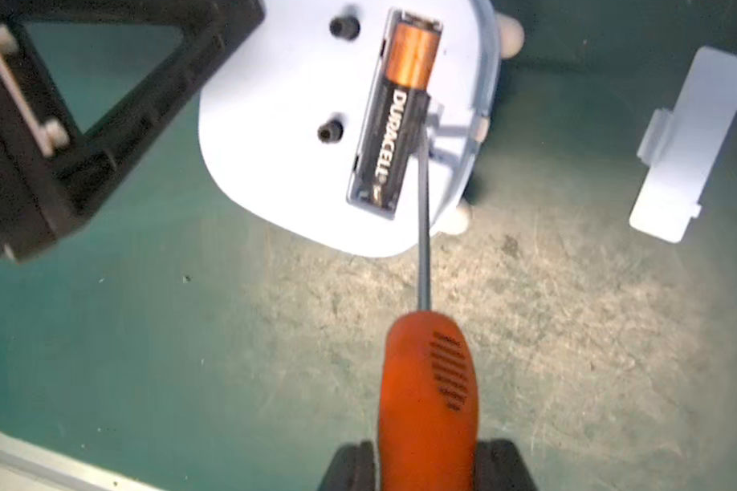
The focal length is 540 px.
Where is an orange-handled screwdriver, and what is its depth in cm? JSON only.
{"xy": [427, 377], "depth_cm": 9.2}
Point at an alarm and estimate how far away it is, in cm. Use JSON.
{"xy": [301, 118], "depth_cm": 17.1}
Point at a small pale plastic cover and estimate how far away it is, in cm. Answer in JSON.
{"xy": [688, 144], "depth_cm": 17.1}
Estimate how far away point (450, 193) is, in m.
0.169
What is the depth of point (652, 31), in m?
0.170
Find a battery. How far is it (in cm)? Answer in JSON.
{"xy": [397, 106], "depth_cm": 15.9}
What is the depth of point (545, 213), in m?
0.187
